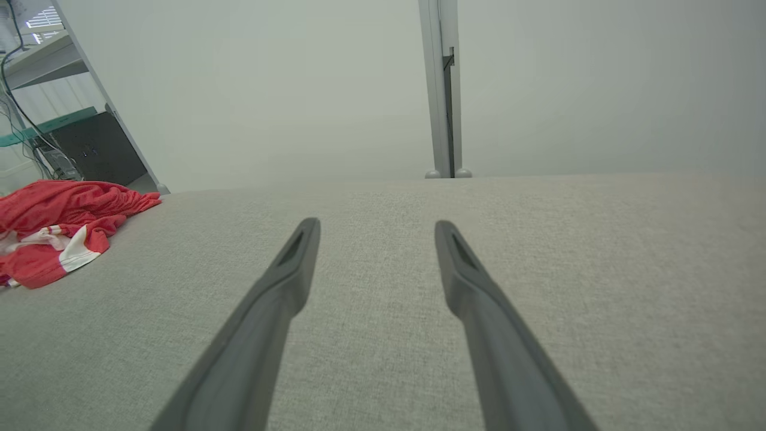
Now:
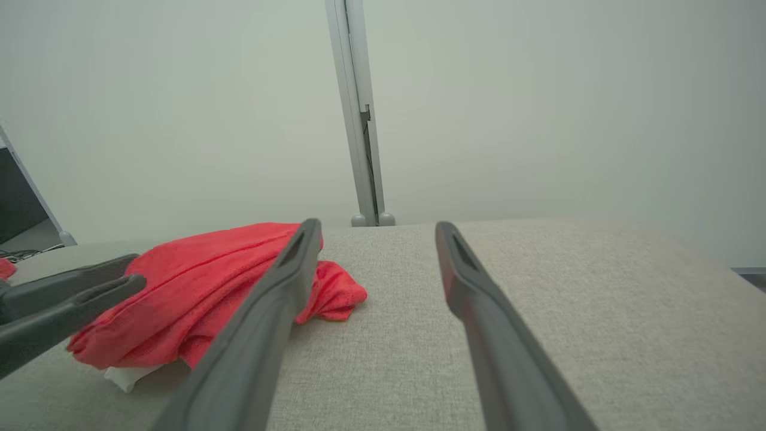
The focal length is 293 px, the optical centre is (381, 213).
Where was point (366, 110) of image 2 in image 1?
[450, 54]
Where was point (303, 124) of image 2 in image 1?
[381, 72]
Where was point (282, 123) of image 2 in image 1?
[359, 72]
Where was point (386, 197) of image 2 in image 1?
[464, 152]
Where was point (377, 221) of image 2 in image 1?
[452, 177]
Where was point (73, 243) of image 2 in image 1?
[167, 192]
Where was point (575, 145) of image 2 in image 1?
[701, 89]
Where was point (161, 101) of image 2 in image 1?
[243, 55]
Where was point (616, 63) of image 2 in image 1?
out of view
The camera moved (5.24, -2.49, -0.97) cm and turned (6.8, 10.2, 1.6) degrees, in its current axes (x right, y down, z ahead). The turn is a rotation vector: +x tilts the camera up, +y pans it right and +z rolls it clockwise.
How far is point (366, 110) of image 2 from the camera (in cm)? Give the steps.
Match in image 1: (450, 54)
Lens distortion: small
Corrected for the turn = (450, 54) rotated by (-6.8, -10.2, -1.6) degrees = (391, 99)
Disparity in x = 391 - 366 = 25 px
Pixels from centre = 391 - 381 = 10 px
Depth = (focal length * move right - pixels from centre * move ahead) / disparity = (293 * 5.24 - 10 * (-0.97)) / 25 = (1535.32 - (-9.7)) / 25 = 1545.02 / 25 = 61.8 cm
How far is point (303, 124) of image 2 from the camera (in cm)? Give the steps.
Match in image 1: (381, 72)
Lens distortion: small
Corrected for the turn = (381, 72) rotated by (-6.8, -10.2, -1.6) degrees = (326, 112)
Disparity in x = 326 - 303 = 23 px
Pixels from centre = 326 - 381 = -55 px
Depth = (focal length * move right - pixels from centre * move ahead) / disparity = (293 * 5.24 - (-55) * (-0.97)) / 23 = (1535.32 - 53.35) / 23 = 1481.97 / 23 = 64.4 cm
